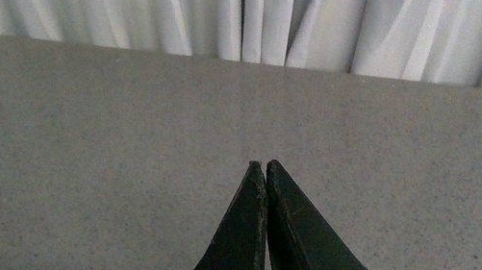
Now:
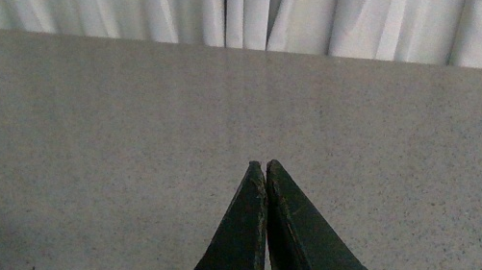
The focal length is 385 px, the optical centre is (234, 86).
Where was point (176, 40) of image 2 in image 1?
[189, 53]
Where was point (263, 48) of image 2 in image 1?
[281, 64]
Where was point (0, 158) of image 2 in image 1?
[5, 188]
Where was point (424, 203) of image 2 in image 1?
[467, 254]
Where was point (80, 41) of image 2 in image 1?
[88, 51]
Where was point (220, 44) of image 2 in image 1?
[236, 59]
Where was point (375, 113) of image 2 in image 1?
[406, 143]
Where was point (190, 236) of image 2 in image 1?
out of view
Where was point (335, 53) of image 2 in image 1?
[358, 71]
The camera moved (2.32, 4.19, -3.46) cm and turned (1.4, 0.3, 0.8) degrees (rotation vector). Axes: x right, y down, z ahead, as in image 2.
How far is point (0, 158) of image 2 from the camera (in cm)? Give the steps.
Same point in image 1: (5, 188)
Lens distortion: small
Without the rotation = (5, 188) rotated by (-1.4, -0.3, -0.8) degrees = (2, 202)
Disparity in y = 202 - 158 = 44 px
Pixels from centre = 202 - 86 = 116 px
Depth = (focal length * move down - pixels from centre * move ahead) / disparity = (385 * 4.19 - 116 * (-3.46)) / 44 = (1613.15 - (-401.36)) / 44 = 2014.51 / 44 = 45.8 cm
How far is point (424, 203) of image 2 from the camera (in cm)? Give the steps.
Same point in image 1: (467, 254)
Lens distortion: small
Without the rotation = (467, 254) rotated by (-1.4, -0.3, -0.8) degrees = (469, 261)
Disparity in y = 261 - 203 = 58 px
Pixels from centre = 261 - 86 = 175 px
Depth = (focal length * move down - pixels from centre * move ahead) / disparity = (385 * 4.19 - 175 * (-3.46)) / 58 = (1613.15 - (-605.5)) / 58 = 2218.65 / 58 = 38.3 cm
